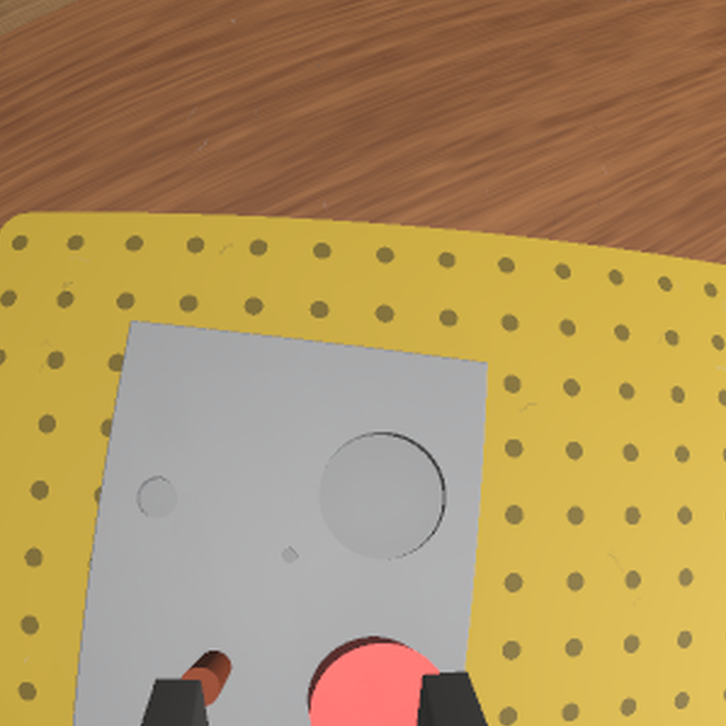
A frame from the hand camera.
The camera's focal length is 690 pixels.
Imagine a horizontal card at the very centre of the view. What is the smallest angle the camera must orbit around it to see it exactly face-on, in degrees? 18
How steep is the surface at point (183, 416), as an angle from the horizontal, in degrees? 0
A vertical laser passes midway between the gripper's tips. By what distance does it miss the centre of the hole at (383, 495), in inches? 2
